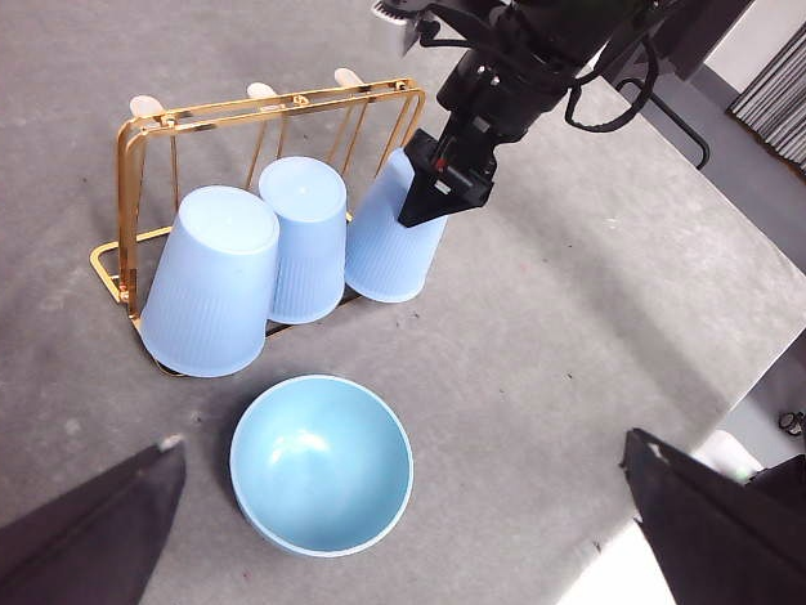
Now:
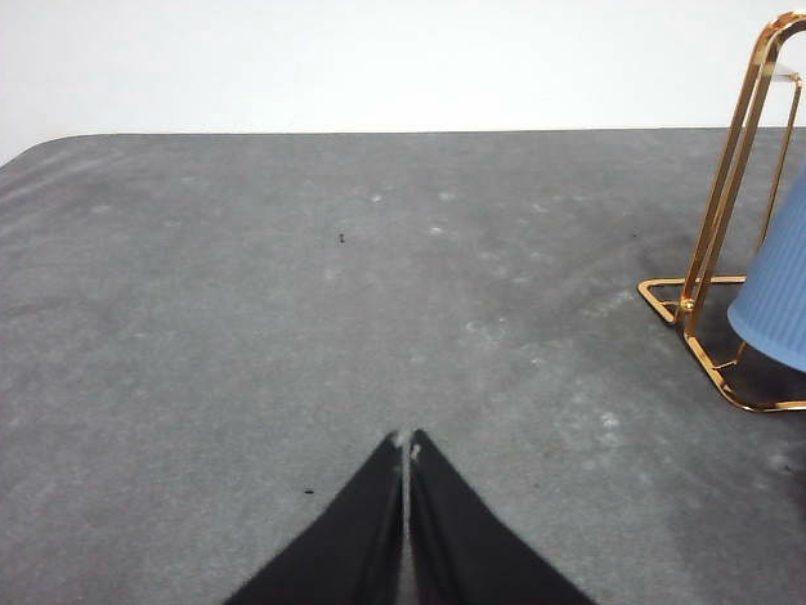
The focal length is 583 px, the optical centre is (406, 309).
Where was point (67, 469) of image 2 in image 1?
out of view
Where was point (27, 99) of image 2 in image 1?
out of view
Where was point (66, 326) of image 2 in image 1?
out of view
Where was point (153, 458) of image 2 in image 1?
out of view
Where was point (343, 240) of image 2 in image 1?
hidden
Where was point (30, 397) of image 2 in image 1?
out of view
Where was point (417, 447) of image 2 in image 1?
on the gripper
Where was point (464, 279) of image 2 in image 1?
hidden
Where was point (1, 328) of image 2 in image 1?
out of view
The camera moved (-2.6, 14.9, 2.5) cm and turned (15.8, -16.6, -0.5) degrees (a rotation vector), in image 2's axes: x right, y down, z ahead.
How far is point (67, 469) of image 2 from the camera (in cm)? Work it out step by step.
In image 1: out of view, so can't triangulate
Depth ~ 28.2 cm
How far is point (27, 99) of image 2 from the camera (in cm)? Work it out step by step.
In image 1: out of view, so can't triangulate
Depth ~ 66.8 cm
